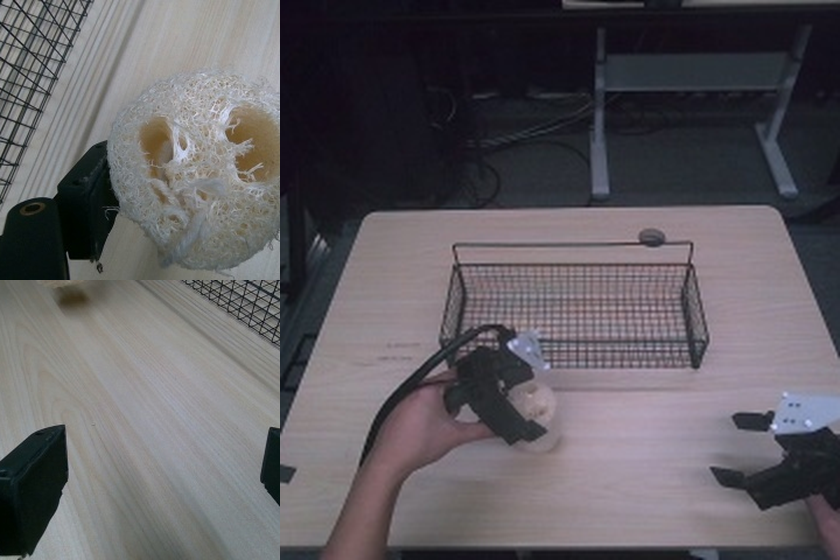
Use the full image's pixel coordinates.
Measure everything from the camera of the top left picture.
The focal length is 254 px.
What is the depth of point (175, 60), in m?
0.193
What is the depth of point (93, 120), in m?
0.183
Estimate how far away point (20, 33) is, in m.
0.188
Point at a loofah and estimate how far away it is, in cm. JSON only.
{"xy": [205, 169], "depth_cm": 6.2}
